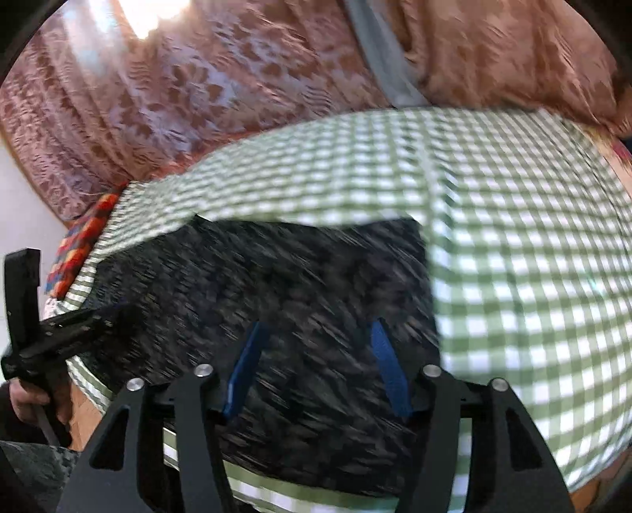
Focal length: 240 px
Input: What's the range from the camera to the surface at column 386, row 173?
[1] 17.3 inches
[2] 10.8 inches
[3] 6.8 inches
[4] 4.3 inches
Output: 2
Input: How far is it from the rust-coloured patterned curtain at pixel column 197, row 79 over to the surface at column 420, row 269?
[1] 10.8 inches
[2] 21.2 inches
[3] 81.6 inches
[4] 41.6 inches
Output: 2
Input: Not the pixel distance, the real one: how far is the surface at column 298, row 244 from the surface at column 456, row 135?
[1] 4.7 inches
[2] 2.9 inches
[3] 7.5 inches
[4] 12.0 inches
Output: 4
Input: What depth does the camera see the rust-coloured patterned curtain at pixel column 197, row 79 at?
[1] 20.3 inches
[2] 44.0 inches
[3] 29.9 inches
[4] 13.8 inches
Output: 4
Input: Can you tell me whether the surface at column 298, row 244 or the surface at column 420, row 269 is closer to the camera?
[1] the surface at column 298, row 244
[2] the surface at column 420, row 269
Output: 2
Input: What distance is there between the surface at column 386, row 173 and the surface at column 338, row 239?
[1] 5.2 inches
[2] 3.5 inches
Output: 1
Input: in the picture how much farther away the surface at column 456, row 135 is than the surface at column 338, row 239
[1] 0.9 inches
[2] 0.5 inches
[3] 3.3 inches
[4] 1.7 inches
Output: 3
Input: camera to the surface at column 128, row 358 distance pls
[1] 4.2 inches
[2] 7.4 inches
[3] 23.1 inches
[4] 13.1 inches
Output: 2
